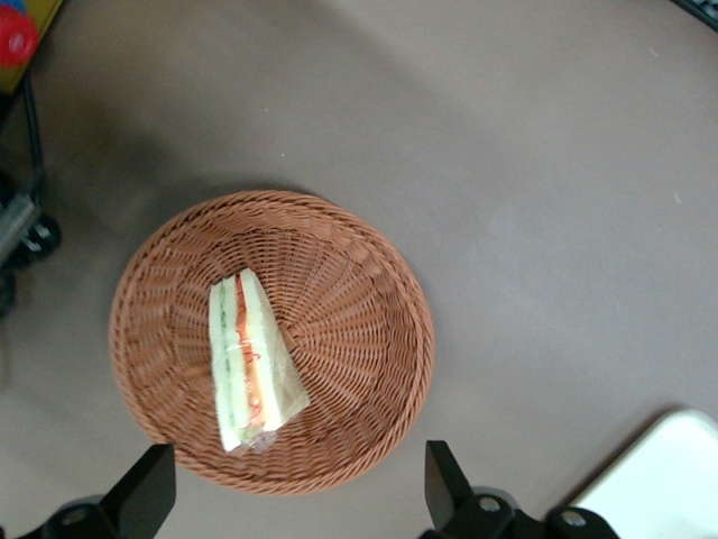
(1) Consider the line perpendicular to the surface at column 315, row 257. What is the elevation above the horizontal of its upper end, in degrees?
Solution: 83
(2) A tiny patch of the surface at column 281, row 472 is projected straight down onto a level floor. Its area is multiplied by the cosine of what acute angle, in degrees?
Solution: 56
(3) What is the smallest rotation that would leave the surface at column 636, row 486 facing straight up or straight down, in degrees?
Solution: 1
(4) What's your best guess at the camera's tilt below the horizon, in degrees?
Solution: 79
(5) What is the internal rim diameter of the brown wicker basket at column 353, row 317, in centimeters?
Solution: 27.4
